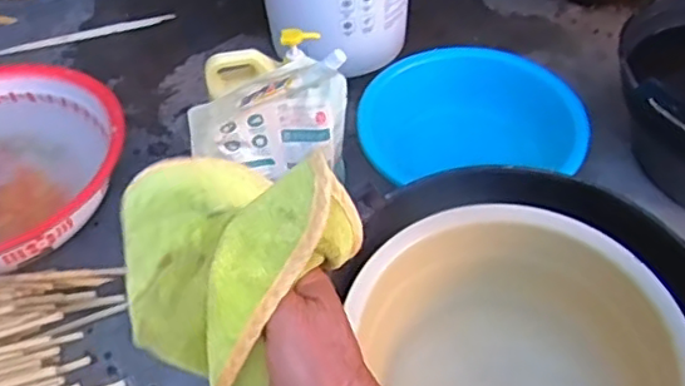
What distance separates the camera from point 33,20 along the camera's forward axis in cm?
134.4

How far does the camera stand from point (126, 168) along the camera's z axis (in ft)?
3.752

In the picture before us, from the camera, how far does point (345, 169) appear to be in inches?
40.49

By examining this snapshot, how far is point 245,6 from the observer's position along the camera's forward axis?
136.9cm

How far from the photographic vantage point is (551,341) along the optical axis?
2.670ft

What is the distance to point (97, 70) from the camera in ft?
4.333

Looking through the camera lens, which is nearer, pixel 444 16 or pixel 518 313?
pixel 518 313

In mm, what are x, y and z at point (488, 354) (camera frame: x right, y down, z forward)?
(174, 187, 842)

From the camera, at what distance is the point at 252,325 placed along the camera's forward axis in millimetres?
356

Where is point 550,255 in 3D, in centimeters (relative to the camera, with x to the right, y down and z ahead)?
(24.2, 7.1, 81.4)

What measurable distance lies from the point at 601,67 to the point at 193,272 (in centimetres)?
99.8

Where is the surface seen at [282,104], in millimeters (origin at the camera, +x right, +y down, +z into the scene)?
(-76, -116, 907)

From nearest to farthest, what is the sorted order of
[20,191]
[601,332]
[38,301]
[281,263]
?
[281,263]
[601,332]
[38,301]
[20,191]

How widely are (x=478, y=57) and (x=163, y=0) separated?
67.6 cm

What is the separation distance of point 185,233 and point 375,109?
68.3cm

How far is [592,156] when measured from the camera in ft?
3.628

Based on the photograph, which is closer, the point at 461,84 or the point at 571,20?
the point at 461,84

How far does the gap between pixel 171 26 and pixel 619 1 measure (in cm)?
87.5

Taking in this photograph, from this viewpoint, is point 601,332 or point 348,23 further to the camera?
point 348,23

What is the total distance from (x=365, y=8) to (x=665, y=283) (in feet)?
2.060

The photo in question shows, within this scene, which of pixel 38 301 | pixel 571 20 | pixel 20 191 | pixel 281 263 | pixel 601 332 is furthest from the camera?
pixel 571 20

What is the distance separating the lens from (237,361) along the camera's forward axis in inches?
14.20

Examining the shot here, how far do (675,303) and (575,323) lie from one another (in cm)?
12.1
